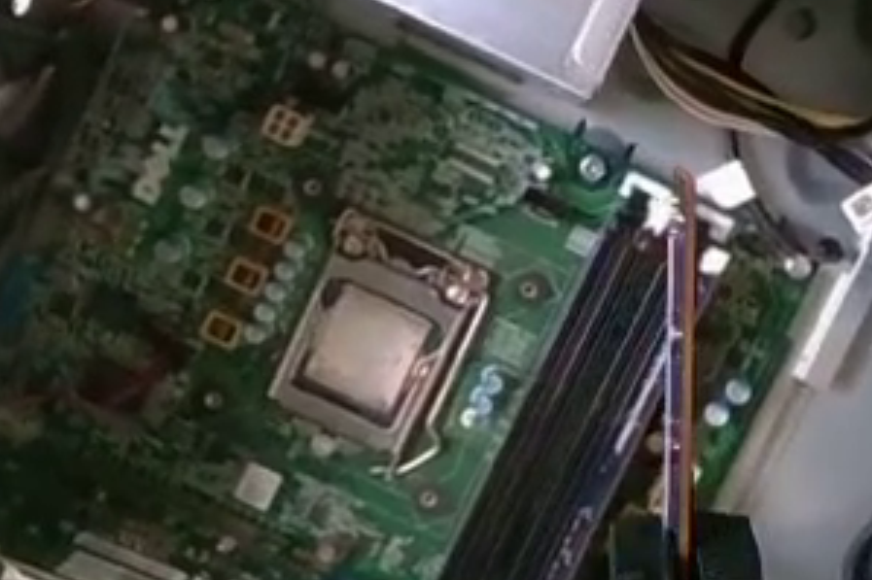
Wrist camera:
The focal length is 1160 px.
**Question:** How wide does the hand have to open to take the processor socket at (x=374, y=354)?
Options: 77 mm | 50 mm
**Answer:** 50 mm

